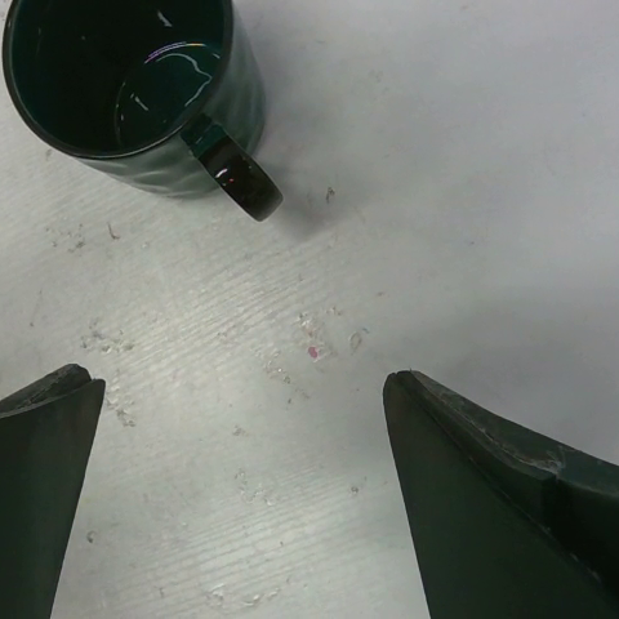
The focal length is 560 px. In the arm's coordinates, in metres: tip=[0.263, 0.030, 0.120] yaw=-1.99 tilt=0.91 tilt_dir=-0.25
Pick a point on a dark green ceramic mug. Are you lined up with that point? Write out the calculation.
Dark green ceramic mug: at (130, 71)
Spot straight below the gripper: (298, 352)
Error right in the image ≈ -0.081 m
Error up in the image ≈ 0.138 m
Image right, in the arm's axes = (cos(yaw), sin(yaw)) = (cos(-1.99), sin(-1.99)) = (-0.407, -0.913)
Image up, in the arm's axes = (-sin(yaw), cos(yaw)) = (0.913, -0.407)
Move = error right × image right + error up × image up = -0.081 × (-0.407, -0.913) + 0.138 × (0.913, -0.407) = (0.159, 0.018) m
Goal = tip + move = (0.263, 0.030) + (0.159, 0.018) = (0.422, 0.048) m
Length of the move = √(0.159² + 0.018²) = 0.160 m
Lined up (within 0.02 m)? 0.160 ≥ 0.02, so no
